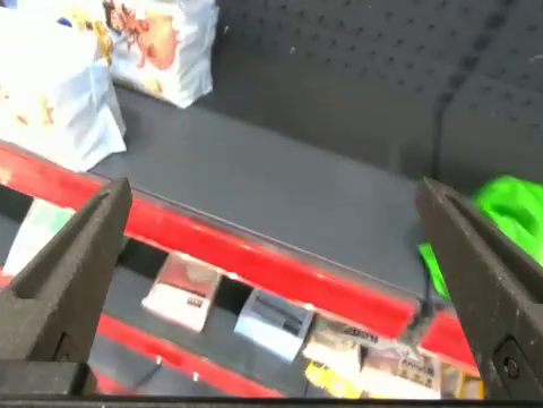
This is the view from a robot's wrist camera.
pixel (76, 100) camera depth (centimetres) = 27.8
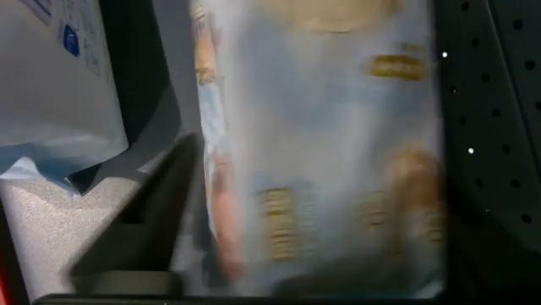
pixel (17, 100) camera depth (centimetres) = 8.0
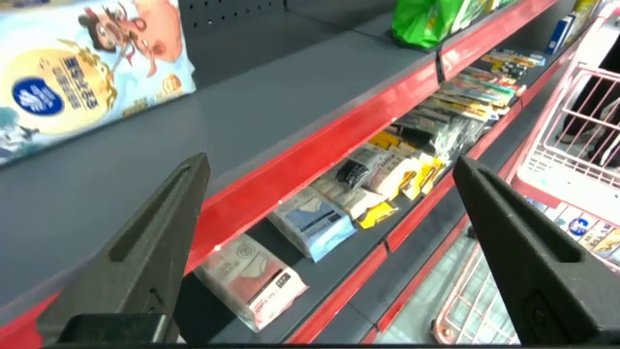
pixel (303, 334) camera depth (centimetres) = 58.0
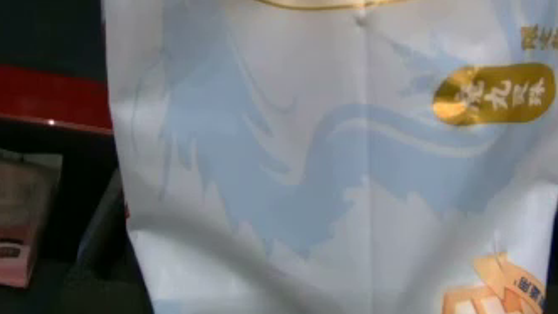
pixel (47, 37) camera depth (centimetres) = 42.7
